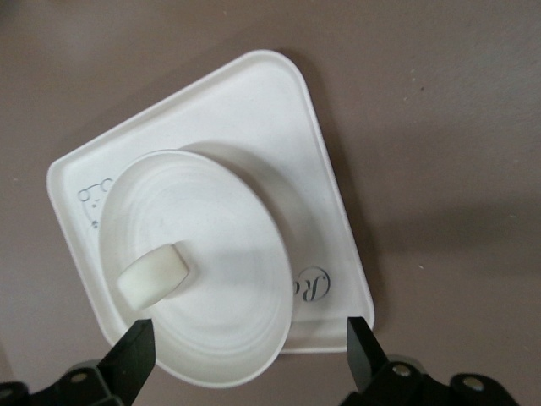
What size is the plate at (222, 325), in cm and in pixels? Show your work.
Physical size: about 19.0 cm
Edges: (118, 177), (275, 357)
Apparent size = sqrt((275 - 118)^2 + (357 - 177)^2) = 239 px
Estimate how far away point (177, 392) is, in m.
0.36
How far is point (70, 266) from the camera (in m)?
0.39
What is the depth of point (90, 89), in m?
0.30
